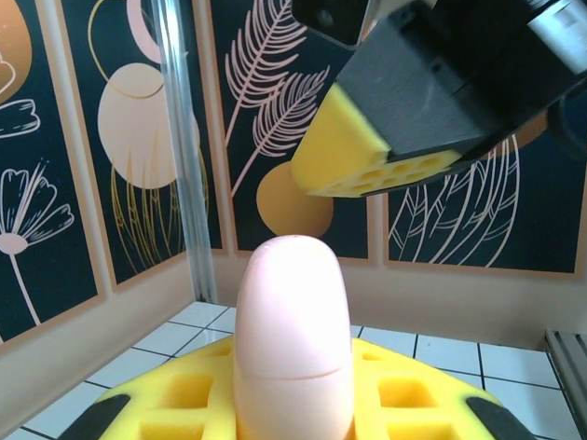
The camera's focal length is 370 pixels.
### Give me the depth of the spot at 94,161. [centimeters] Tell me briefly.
64.7 cm.

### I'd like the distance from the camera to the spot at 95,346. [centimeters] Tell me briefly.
About 65.7 cm.

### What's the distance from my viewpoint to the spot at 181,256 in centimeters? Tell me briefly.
Close to 86.6 cm.

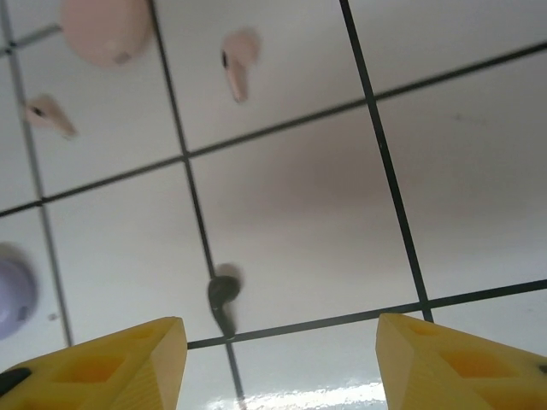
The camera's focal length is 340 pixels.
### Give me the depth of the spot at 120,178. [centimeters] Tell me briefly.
19.3 cm.

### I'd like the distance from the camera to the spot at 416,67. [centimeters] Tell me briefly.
About 15.7 cm.

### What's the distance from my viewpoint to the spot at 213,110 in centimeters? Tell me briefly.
Close to 18.0 cm.

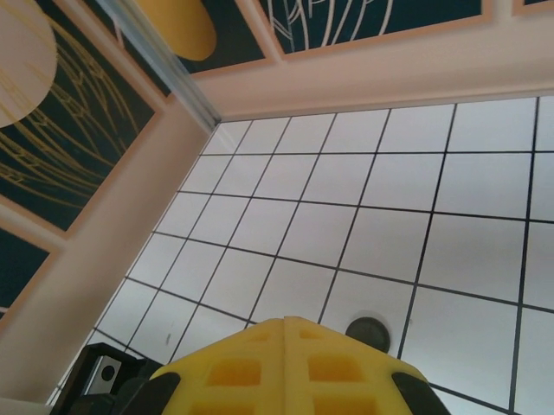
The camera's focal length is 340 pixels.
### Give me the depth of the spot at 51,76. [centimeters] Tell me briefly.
57.8 cm.

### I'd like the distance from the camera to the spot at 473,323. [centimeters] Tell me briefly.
About 34.6 cm.

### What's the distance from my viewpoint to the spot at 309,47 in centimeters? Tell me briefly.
Close to 58.0 cm.

